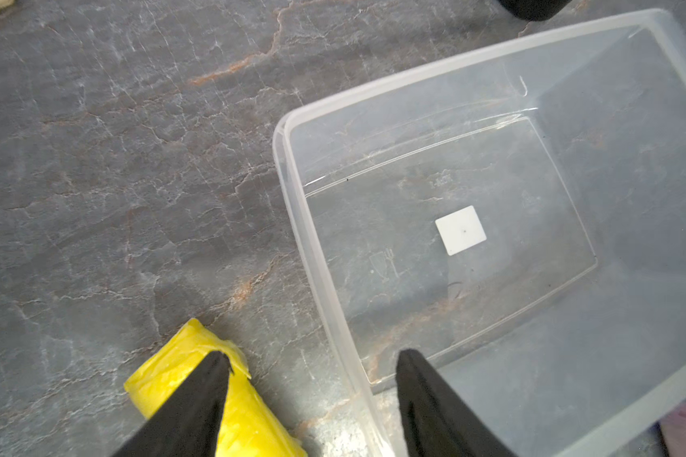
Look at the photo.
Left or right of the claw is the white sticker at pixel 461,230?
right
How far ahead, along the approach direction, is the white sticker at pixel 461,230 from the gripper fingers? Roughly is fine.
14 cm
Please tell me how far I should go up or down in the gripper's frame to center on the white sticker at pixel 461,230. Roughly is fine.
3 cm down
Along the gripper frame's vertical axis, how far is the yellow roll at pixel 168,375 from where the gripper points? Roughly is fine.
5 cm down
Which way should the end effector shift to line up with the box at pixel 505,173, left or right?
right
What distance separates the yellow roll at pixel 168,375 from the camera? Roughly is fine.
15 cm
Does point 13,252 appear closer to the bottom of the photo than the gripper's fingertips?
no
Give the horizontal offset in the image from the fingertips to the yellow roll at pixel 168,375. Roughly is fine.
8 cm to the left
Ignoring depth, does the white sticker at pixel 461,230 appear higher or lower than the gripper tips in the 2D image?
higher
